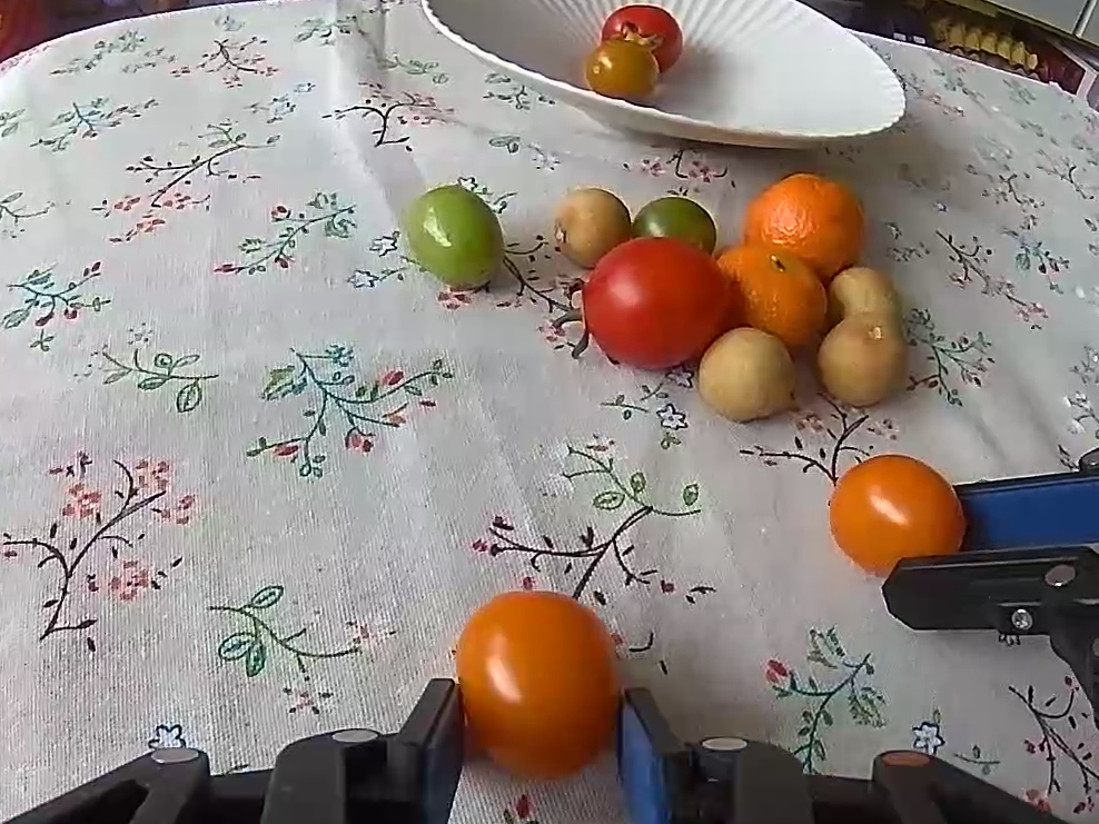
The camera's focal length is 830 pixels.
After mirroring the image left-to-right, which would appear higher, the red tomato at x=659, y=296 or the orange tomato at x=535, y=657?
A. the orange tomato
B. the red tomato
B.
Does the right side of the frame lie nearer to the white ribbed plate at x=763, y=76 than the left side does?
A. yes
B. no
A.
If only the right half of the picture were kept, would the part of the white ribbed plate at x=763, y=76 be cropped out?
A. yes
B. no
B.
